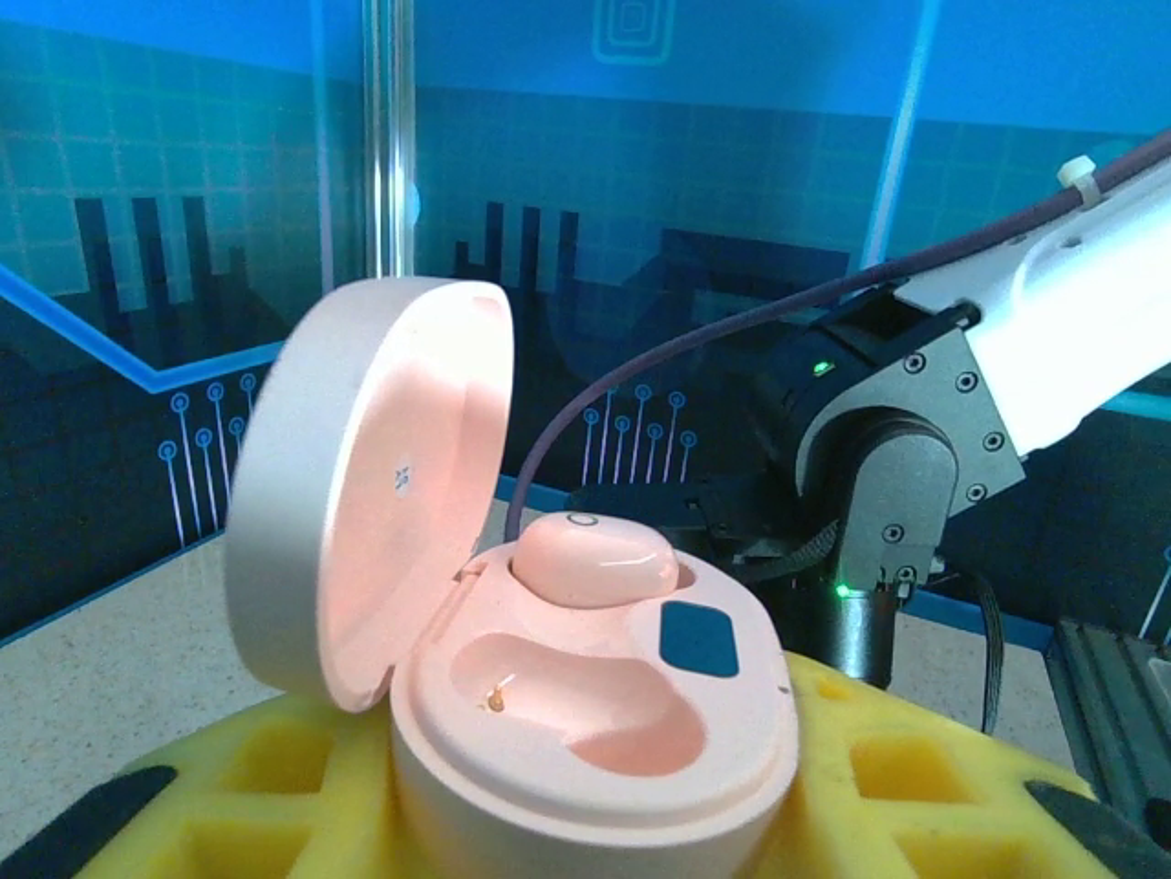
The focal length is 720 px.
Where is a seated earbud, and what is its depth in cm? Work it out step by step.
Position in the image: (579, 559)
Opposite edges: (515, 556), (677, 566)
Apparent size = √((677 - 515)² + (566 - 556)²) = 162 px
Physical size ≈ 2.2 cm
Depth = focal length × physical size / apparent size = 720 × 2.2 / 162 = 9.8 cm
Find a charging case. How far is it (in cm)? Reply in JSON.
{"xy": [632, 751], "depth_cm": 7.0}
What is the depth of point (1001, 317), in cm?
20.3
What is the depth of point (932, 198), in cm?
58.3
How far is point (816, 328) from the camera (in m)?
0.26
